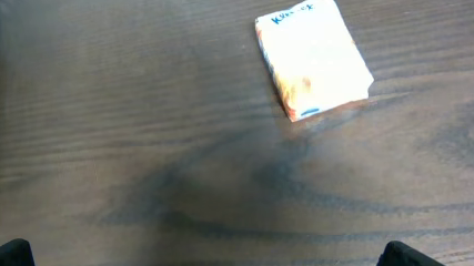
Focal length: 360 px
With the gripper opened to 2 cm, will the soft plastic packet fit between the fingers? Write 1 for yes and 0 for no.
0
